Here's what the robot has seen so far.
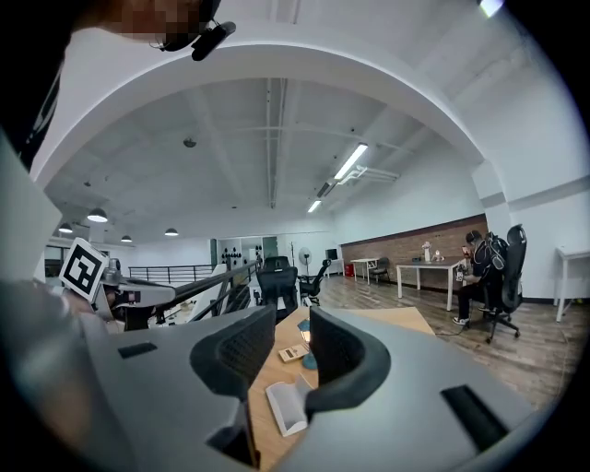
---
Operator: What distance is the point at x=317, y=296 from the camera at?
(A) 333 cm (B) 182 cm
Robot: A
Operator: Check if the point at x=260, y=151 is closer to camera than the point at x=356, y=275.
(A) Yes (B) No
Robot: A
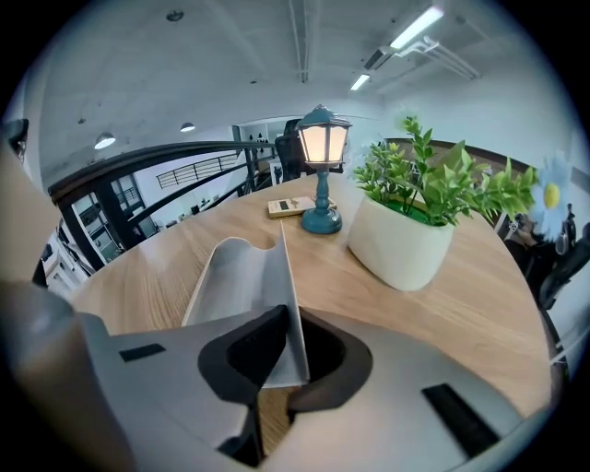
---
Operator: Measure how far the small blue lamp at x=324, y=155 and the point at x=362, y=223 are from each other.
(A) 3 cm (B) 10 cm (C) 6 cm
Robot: B
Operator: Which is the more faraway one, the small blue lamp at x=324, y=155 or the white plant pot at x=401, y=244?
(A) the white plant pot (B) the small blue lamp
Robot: B
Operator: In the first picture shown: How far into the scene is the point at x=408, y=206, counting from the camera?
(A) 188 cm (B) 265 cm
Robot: B
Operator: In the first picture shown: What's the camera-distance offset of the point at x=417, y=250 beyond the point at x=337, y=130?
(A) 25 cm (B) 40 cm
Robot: B
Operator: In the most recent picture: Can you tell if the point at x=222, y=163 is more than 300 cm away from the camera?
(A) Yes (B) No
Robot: A
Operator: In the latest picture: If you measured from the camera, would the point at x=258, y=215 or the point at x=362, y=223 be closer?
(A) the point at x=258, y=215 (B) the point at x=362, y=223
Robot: B
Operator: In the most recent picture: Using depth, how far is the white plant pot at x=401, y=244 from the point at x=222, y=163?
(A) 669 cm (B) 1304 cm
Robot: A
